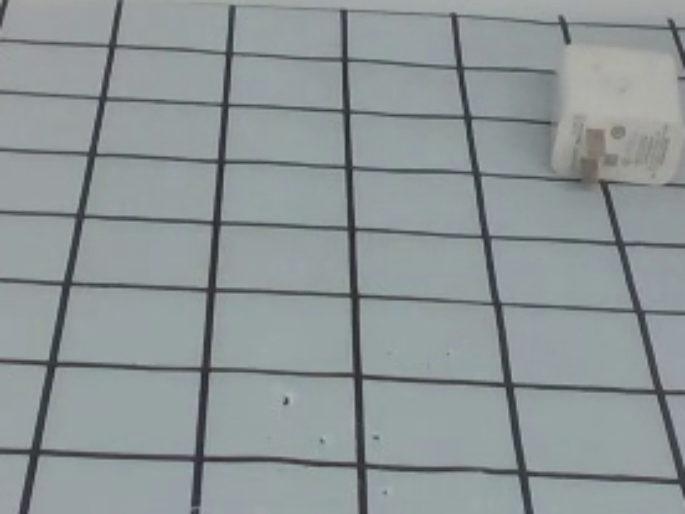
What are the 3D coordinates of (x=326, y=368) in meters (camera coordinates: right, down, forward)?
(-0.005, 0.036, 0.478)

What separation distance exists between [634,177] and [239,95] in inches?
6.34

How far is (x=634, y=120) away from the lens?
576mm

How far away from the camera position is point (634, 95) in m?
0.590

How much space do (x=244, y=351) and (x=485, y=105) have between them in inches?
7.66

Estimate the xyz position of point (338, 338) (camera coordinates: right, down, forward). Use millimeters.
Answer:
(-1, 27, 491)

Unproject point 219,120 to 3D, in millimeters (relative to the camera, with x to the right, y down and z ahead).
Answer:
(-49, -54, 598)

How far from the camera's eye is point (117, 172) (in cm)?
56.2

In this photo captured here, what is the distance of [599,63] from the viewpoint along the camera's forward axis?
0.608m

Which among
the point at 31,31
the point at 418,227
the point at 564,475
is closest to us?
the point at 564,475

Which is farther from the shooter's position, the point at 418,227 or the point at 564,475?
the point at 418,227

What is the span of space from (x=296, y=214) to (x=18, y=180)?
0.103m

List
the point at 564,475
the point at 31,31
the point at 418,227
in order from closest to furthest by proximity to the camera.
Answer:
1. the point at 564,475
2. the point at 418,227
3. the point at 31,31

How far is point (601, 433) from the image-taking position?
18.26 inches

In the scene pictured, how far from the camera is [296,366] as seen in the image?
0.478 m

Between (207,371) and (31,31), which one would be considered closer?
(207,371)

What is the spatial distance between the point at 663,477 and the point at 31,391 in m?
0.194

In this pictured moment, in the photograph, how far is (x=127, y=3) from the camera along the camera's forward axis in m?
0.674

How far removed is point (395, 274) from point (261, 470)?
0.367 feet

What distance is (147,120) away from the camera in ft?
1.947

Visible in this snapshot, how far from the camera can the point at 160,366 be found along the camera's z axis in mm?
472

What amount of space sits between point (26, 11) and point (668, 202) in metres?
0.287
